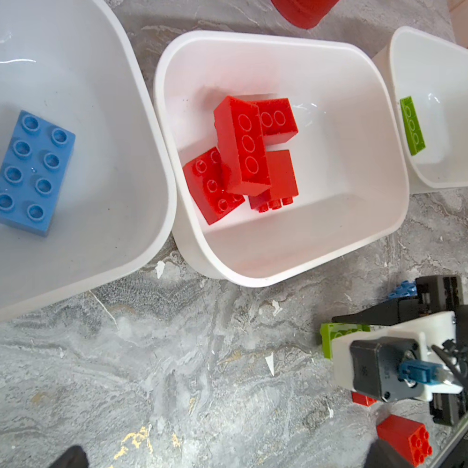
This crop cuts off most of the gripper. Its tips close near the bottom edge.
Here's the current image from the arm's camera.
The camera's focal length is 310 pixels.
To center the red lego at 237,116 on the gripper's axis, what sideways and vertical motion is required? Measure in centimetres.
To center the red lego at 237,116 on the tool axis, the gripper moves 0.8 centimetres right and 8.3 centimetres up.

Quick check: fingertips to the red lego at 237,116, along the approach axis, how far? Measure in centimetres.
Still 19.9 centimetres.

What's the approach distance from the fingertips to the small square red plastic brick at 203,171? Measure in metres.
The small square red plastic brick at 203,171: 0.187 metres.

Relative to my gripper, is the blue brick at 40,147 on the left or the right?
It's left for the blue brick at 40,147.

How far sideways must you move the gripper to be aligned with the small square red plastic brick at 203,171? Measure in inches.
Around 0.7 inches left.

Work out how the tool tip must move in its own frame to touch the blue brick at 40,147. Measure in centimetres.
The fingertips will meet the blue brick at 40,147 after a gripper-frame move of 11.4 centimetres left, 6.8 centimetres up and 14.2 centimetres forward.

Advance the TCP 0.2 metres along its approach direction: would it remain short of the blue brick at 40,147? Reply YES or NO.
NO

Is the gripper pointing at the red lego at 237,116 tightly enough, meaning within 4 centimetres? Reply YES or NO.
NO

